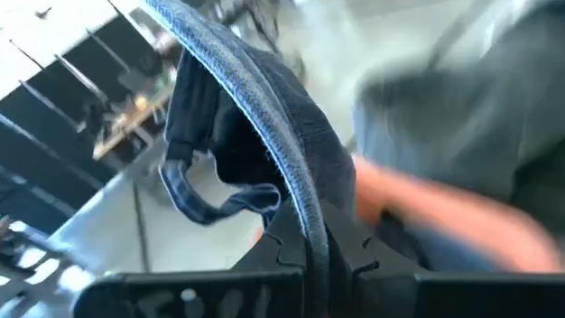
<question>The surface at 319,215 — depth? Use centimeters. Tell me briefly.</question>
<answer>Estimated at 8cm.</answer>
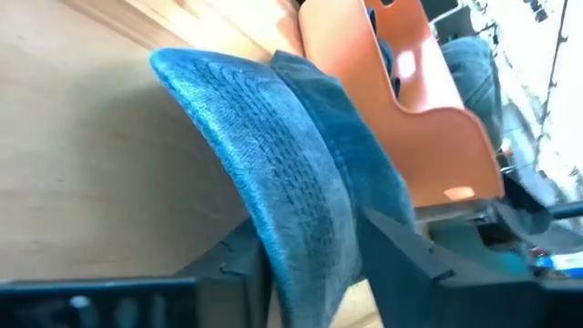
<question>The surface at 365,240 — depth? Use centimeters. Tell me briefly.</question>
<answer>Estimated at 10cm.</answer>
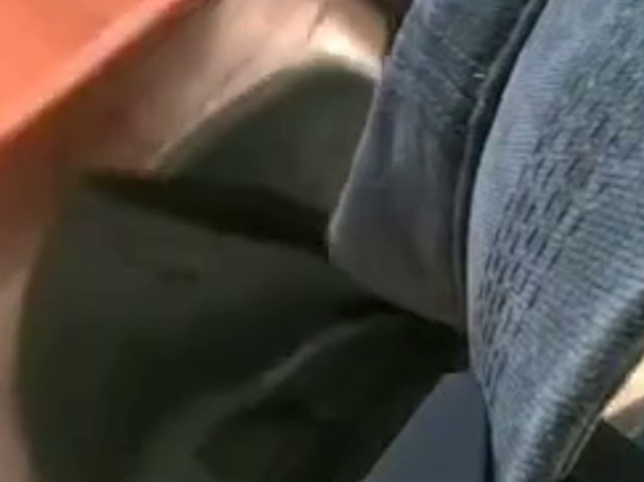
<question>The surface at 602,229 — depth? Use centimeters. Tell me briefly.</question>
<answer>Estimated at 8cm.</answer>
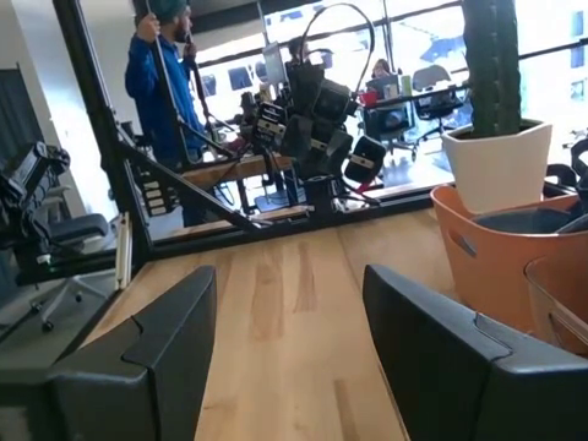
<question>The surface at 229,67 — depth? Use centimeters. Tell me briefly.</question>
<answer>Estimated at 338cm.</answer>
